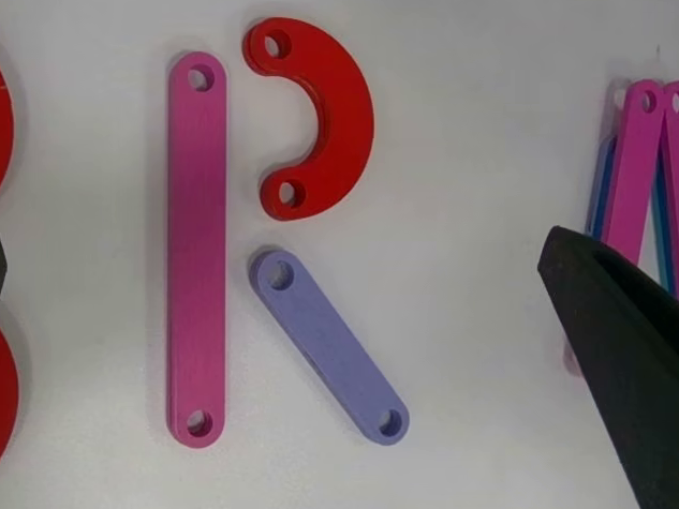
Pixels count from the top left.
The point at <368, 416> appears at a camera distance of 26 cm.
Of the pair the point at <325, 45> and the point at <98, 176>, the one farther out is the point at <325, 45>.
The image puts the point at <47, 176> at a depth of 20 cm.
